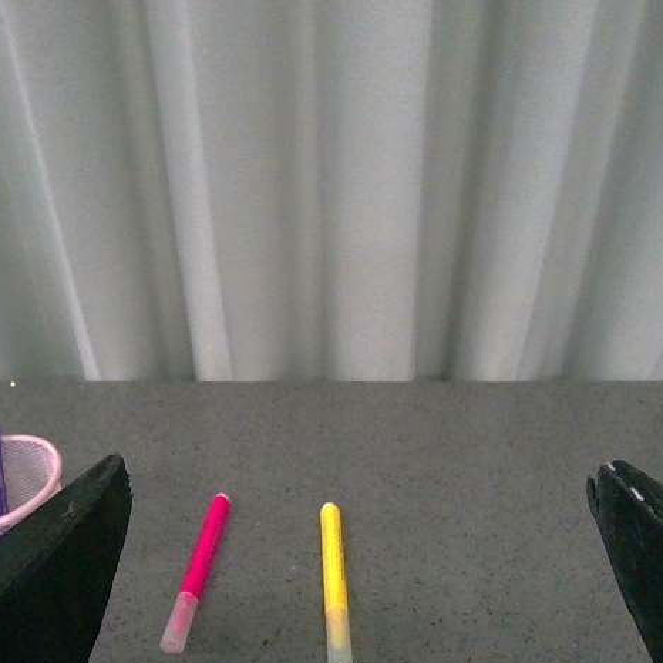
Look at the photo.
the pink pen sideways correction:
0.083m to the left.
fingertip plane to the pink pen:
0.215m.
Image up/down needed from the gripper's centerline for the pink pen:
Down.
